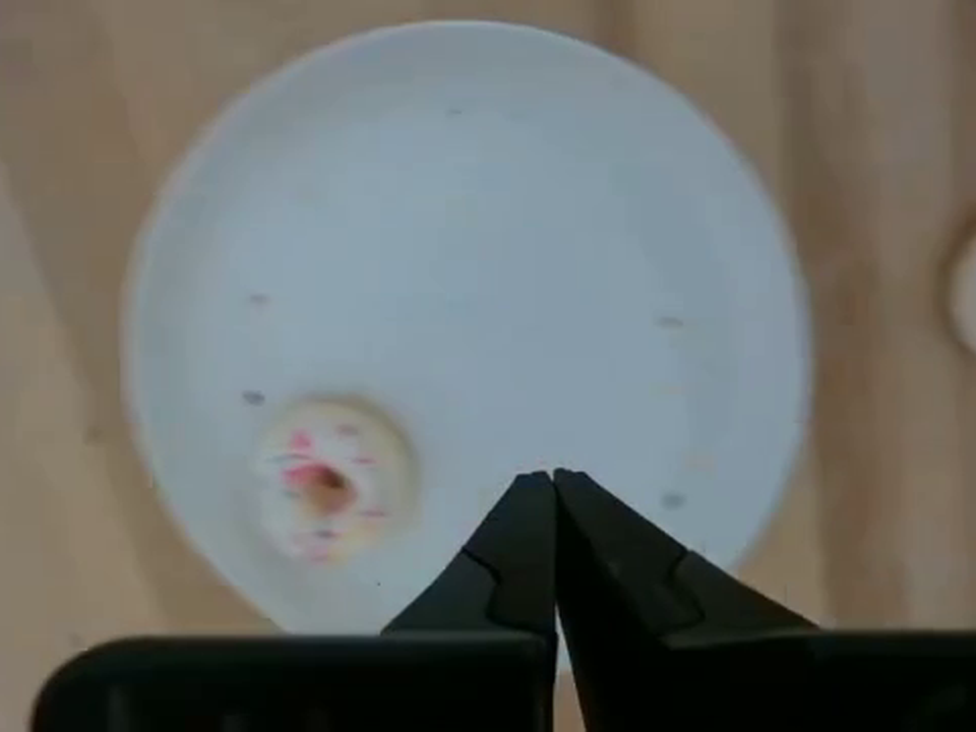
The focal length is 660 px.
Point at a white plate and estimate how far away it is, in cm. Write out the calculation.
Position in the image: (466, 240)
Endpoints: (127, 377), (789, 253)
Apparent span = sqrt((789 - 127)^2 + (377 - 253)^2) = 674 px
Physical span: about 18.9 cm
Distance = focal length * physical span / apparent span = 660 * 18.9 / 674 = 18.5 cm
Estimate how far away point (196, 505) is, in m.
0.205
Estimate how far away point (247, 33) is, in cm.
18.8
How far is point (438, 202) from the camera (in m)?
0.193
